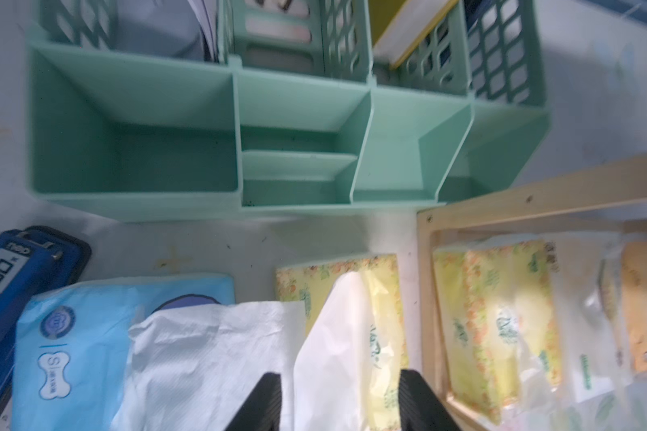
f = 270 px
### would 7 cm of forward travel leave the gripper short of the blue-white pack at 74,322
no

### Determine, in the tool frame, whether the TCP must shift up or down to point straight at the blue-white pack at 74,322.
down

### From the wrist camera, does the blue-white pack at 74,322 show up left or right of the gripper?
left

